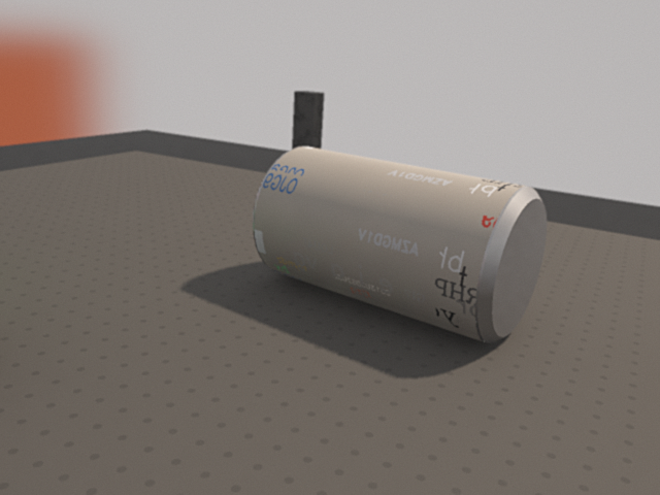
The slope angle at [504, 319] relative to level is 90 degrees.
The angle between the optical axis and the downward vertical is 72 degrees.
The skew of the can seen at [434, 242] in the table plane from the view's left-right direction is 36 degrees.
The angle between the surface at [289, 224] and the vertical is 7 degrees.
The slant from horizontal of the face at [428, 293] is 74 degrees.
